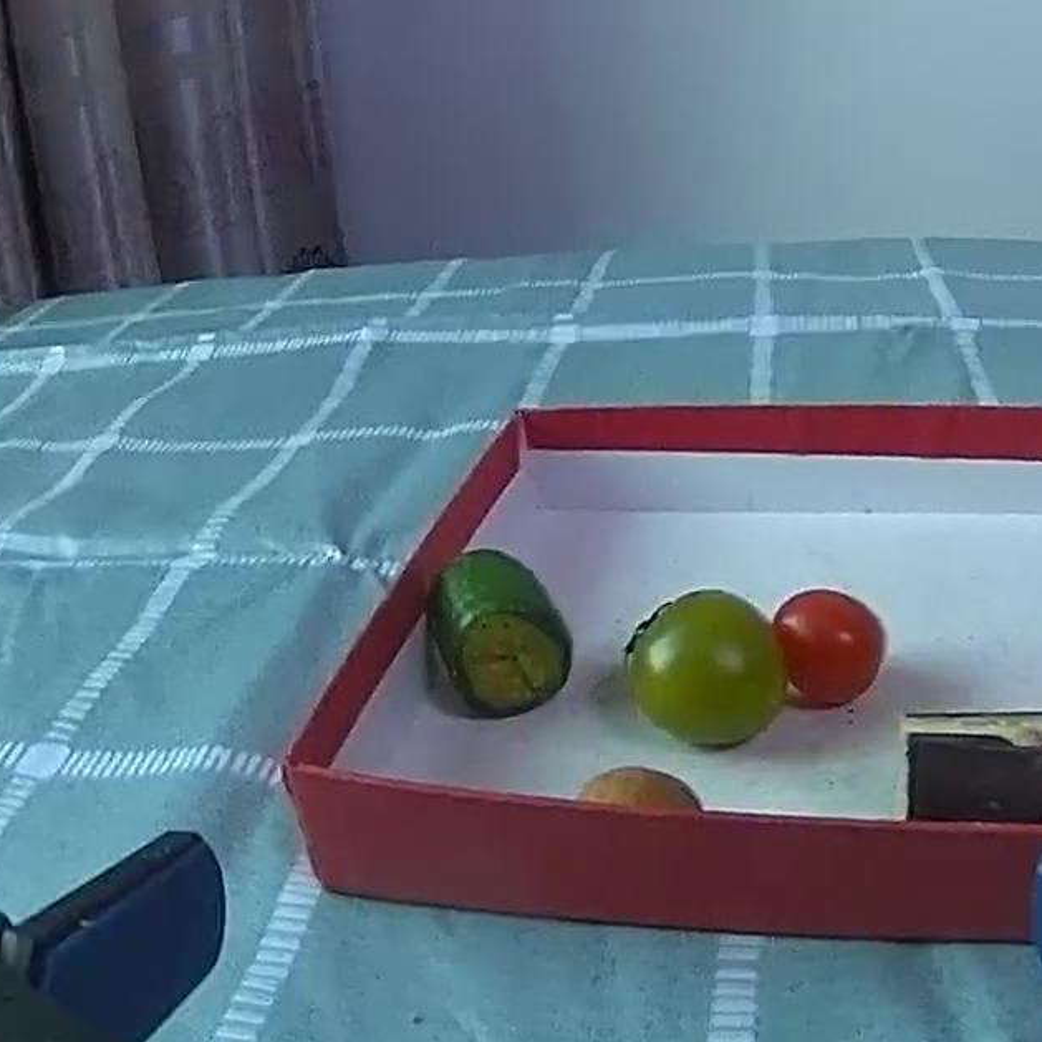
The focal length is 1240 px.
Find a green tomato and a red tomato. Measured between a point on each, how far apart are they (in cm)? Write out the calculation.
Green tomato: at (708, 665), depth ≈ 27.1 cm
Red tomato: at (835, 641), depth ≈ 28.4 cm
Gap across the image ≈ 3.1 cm
Depth gap = 28.4 − 27.1 = 1.3 cm
Straight-line distance = √(gap across the image² + depth gap²) = √(3.1² + 1.3²) = 3.4 cm
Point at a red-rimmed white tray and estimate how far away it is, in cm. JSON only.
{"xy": [1029, 552], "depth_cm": 35.4}
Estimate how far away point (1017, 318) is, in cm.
55.7
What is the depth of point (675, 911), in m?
0.23
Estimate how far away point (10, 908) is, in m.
0.24
